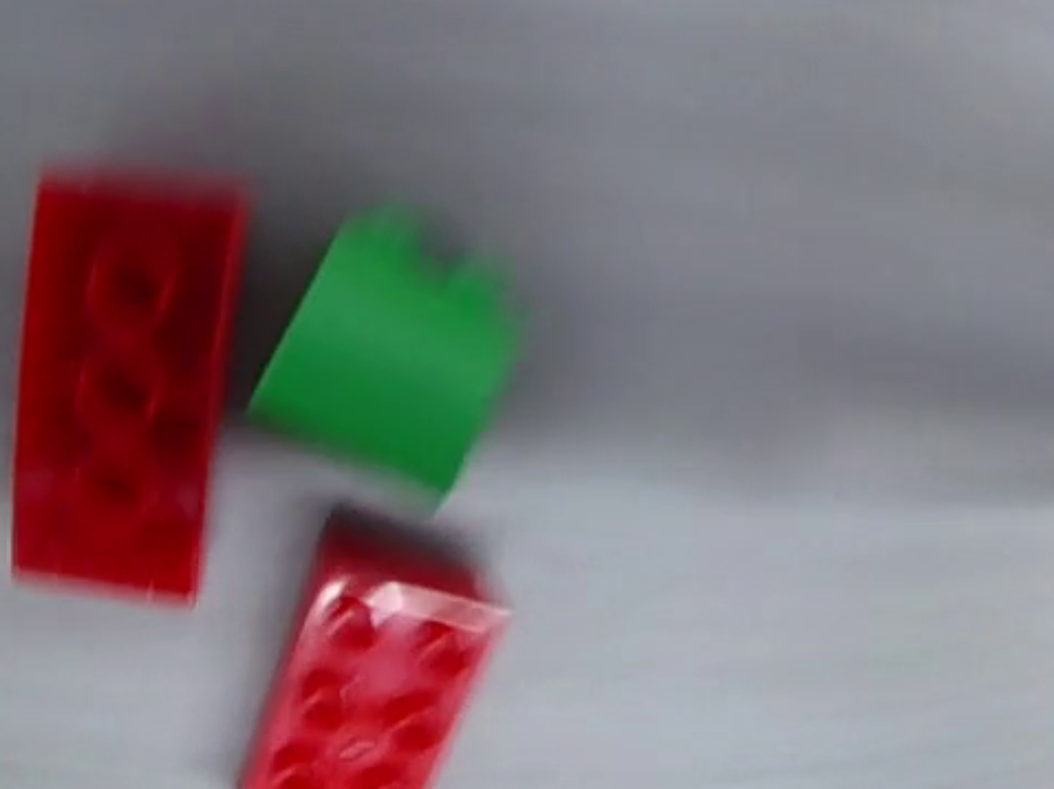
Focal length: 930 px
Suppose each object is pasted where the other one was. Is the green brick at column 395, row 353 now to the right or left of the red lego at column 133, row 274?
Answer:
Left.
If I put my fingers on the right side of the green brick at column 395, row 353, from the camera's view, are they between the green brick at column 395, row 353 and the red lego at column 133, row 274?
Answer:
No.
